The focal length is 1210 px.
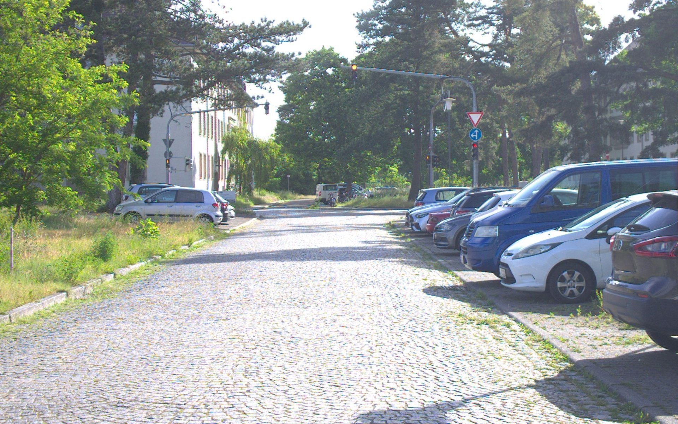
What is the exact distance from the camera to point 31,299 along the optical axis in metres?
15.8

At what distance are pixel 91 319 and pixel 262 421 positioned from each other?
7104mm

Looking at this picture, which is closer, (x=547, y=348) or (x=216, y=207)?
(x=547, y=348)

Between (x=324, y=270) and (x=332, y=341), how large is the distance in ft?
31.8

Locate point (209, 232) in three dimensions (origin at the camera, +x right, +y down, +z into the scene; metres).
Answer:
(-3.71, 0.73, 35.32)

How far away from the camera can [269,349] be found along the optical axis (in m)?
11.1

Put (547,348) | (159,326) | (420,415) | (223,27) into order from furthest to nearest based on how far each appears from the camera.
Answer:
1. (223,27)
2. (159,326)
3. (547,348)
4. (420,415)

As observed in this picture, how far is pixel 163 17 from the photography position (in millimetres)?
59109

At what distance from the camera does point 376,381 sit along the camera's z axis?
9.34 meters

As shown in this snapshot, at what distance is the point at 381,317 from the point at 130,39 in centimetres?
4572

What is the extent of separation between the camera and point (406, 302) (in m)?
16.1

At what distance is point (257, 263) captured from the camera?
23645 millimetres

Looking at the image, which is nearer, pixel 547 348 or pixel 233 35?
pixel 547 348

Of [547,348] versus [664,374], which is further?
[547,348]

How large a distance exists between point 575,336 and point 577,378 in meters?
2.73

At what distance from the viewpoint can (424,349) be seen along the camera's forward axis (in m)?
11.3

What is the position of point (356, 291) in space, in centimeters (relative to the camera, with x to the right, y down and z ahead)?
(29, 122, 1773)

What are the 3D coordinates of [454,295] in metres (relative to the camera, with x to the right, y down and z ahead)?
(1.74, 1.29, 17.88)

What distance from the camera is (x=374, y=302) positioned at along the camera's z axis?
16053 mm

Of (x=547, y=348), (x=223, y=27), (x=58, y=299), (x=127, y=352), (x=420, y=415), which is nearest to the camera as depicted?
(x=420, y=415)

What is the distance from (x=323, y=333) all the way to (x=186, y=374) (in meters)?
2.92

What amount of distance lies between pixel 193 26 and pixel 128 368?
2016 inches

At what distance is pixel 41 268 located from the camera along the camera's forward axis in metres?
18.8
